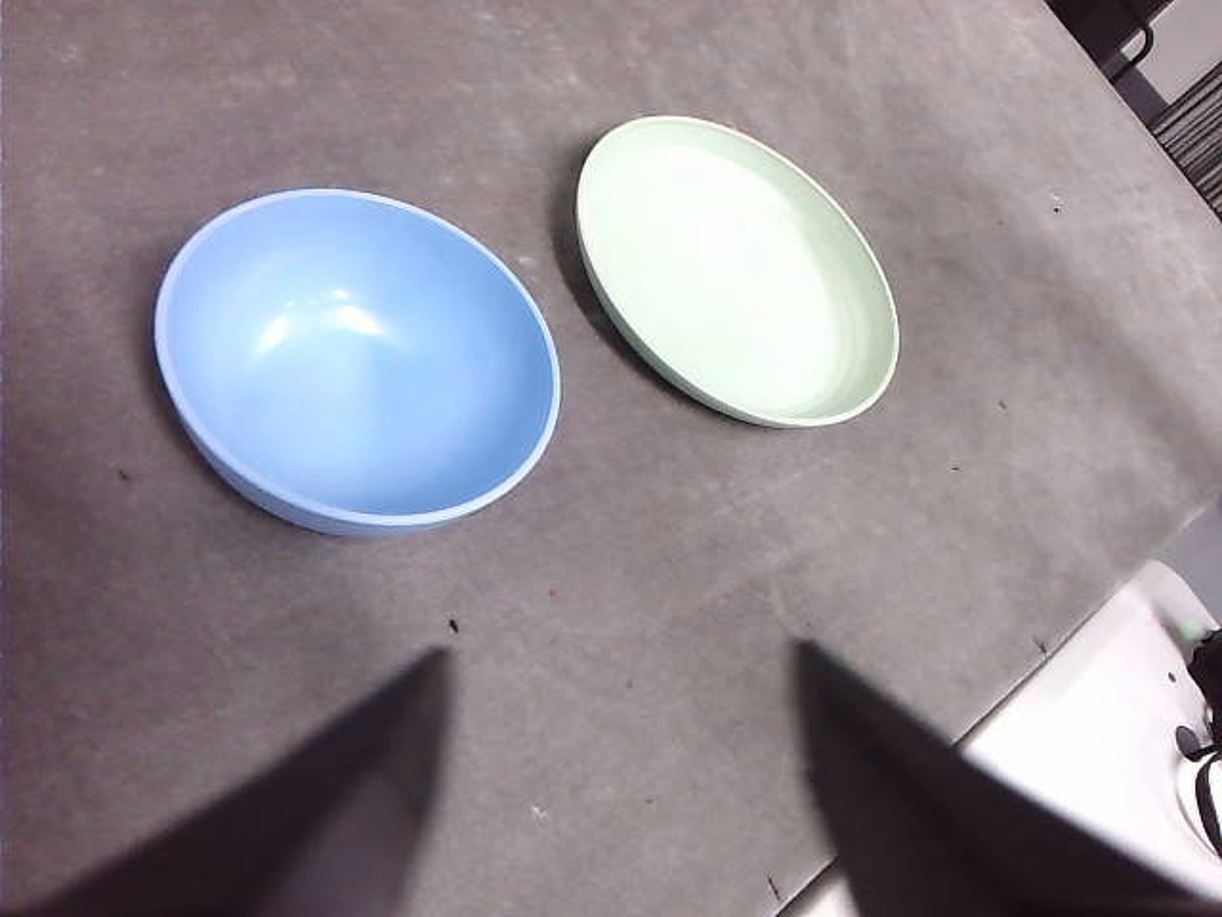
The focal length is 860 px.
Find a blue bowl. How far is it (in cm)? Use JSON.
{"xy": [363, 371], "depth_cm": 35.0}
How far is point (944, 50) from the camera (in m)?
0.762
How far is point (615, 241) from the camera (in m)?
0.453
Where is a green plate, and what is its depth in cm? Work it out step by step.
Position in the image: (732, 272)
Edge pixels: (600, 139), (866, 406)
Span in pixels = √((866 - 600)² + (406 - 139)²) = 377 px
Actual span ≈ 19.9 cm
Distance from the camera = focal length × actual span / span in pixels = 860 × 19.9 / 377 = 45.4 cm
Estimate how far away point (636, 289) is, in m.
0.446
